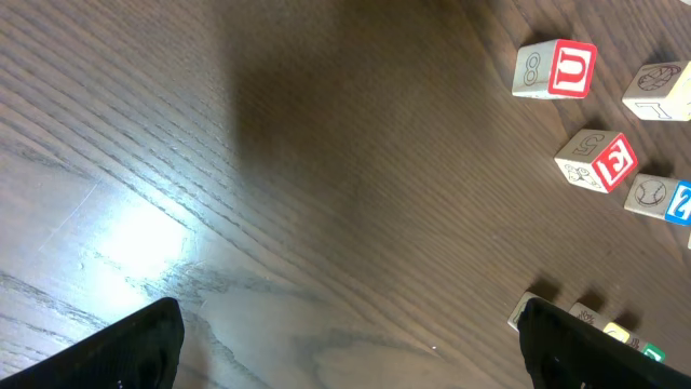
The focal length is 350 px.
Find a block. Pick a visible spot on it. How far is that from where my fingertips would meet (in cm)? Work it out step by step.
Where the fingertips would meet: pixel (344, 319), depth ≈ 9.5 cm
Block: pixel (555, 63), depth ≈ 20.0 cm
Forward = object depth - fingertip depth = 20.0 - 9.5 = 10.5 cm
Right of the fingertips ≈ 12.0 cm
Down from the fingertips ≈ -11.0 cm
Distance = √(forward² + right² + down²) = √(10.5² + 12.0² + (-11.0)²) = 19.4 cm
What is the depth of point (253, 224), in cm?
20.6
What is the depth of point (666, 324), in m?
0.33
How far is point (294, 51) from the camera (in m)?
0.19
